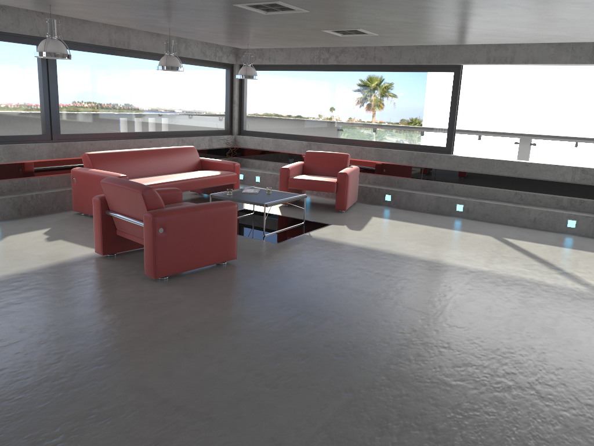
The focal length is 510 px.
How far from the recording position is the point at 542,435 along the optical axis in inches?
111

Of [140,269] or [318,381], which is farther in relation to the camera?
[140,269]

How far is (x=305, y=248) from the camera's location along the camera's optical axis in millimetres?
6221

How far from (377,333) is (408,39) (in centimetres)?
470

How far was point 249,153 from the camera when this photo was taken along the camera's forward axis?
36.4ft

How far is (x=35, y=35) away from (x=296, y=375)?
6439 mm

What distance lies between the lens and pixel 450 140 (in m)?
8.92

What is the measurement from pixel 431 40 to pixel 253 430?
6063mm

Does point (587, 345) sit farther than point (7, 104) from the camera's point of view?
No

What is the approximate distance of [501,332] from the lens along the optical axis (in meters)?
4.11

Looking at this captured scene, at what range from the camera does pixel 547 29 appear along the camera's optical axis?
19.0 ft

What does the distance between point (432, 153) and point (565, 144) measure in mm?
3074

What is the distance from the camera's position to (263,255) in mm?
5858

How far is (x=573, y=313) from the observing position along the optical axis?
4582 mm

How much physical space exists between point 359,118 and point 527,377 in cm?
706

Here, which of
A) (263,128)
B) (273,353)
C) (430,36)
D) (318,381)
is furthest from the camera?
(263,128)

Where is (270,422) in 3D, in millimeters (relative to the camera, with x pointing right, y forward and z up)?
(-144, 2814, -1090)

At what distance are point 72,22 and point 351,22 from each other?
4.36 m

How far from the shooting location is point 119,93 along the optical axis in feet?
28.5

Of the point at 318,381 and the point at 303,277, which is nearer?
the point at 318,381

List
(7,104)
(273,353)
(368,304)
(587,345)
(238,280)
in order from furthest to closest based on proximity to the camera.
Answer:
1. (7,104)
2. (238,280)
3. (368,304)
4. (587,345)
5. (273,353)

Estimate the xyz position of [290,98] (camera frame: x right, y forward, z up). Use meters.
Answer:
(-0.14, 10.55, 2.55)

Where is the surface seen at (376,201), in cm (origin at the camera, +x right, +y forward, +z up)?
(144, 928, 38)
